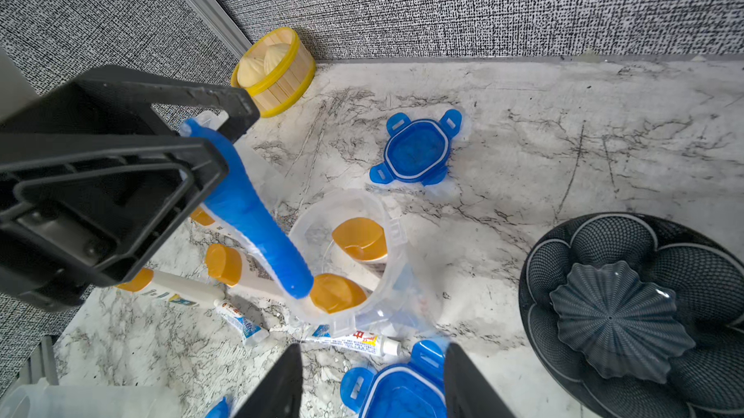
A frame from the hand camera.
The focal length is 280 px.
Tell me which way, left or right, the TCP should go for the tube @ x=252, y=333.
left

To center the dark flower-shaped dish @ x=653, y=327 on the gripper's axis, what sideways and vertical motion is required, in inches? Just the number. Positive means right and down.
[+7.2, +2.5]

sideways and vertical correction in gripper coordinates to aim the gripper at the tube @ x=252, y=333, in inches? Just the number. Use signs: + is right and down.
[-5.7, +7.4]

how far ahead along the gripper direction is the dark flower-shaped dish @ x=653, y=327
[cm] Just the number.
6.9

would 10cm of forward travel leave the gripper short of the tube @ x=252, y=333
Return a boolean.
true

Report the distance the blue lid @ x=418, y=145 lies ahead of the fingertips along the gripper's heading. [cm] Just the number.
28.9

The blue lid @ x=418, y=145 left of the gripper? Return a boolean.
false

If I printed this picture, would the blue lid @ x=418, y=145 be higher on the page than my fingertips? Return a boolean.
true

